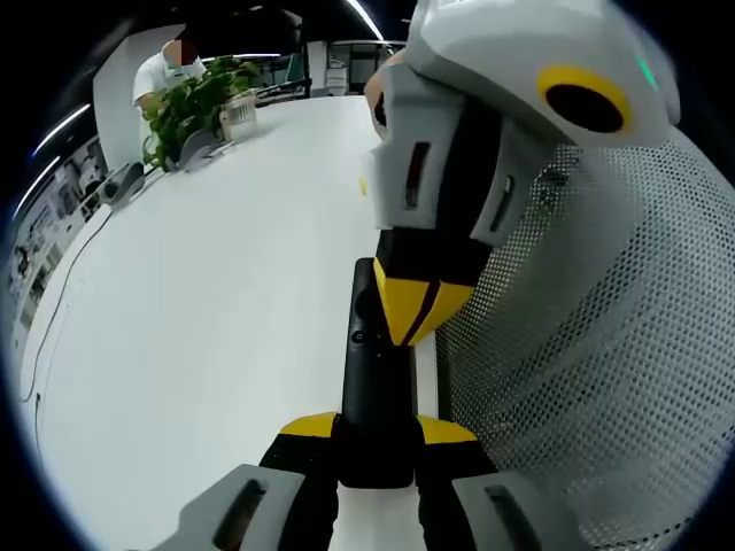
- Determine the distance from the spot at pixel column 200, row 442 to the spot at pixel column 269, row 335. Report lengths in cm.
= 9.4
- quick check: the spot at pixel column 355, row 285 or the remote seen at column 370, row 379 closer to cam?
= remote seen at column 370, row 379
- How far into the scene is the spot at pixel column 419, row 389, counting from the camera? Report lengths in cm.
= 14.0
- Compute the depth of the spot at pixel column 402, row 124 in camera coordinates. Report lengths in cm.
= 7.2
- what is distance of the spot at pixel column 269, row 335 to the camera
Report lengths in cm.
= 15.6
